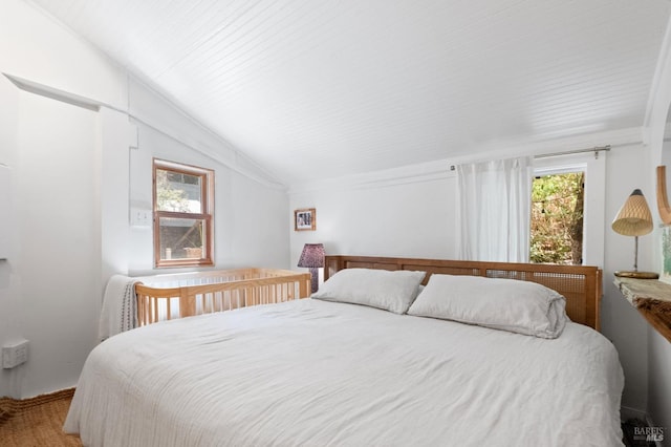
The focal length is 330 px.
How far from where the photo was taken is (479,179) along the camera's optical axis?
8.89ft

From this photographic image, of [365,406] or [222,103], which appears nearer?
[365,406]

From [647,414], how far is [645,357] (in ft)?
1.11

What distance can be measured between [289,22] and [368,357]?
6.31ft

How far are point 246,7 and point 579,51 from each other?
186 cm

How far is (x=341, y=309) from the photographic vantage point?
2.35 metres

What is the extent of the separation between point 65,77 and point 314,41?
201cm

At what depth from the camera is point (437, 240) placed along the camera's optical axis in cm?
298

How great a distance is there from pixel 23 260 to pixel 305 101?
239 centimetres

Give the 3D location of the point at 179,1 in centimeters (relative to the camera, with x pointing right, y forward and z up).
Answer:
(-97, 209, 138)

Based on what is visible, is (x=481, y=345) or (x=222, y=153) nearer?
(x=481, y=345)

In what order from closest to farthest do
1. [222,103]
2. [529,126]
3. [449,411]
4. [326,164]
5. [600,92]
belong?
[449,411]
[600,92]
[529,126]
[222,103]
[326,164]

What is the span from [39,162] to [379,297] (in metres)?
2.69

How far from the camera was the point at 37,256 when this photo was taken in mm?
2482

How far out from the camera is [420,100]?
93.7 inches

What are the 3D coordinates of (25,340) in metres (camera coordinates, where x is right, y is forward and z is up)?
(-2.23, 2.41, -0.84)

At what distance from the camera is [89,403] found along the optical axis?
1.47 m

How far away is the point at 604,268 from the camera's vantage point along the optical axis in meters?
2.23

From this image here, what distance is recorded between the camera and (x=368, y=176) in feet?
11.5

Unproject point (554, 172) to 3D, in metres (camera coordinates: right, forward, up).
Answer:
(1.65, 2.53, 0.38)

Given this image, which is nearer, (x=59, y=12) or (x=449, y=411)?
(x=449, y=411)

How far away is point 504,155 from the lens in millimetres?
2633

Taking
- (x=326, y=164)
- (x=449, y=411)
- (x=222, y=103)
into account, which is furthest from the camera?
(x=326, y=164)
